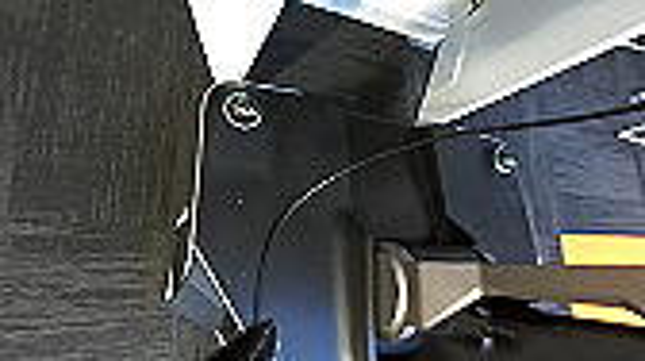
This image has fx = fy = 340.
I want to know how far point 347,193 is from the camera. Answer in cm. No need to be exact. -> Around 53 centimeters.
Find the depth of point 589,289. Answer in cm. No need to be exact. -> Around 26 centimeters.
which one is more distant point 351,297 or point 97,255 -> Point 97,255.
camera to point 378,36 distance pls
Answer in cm. No need to be exact. -> Around 101 centimeters.
does point 370,86 sit closer to the lens than point 466,170 does -> No.
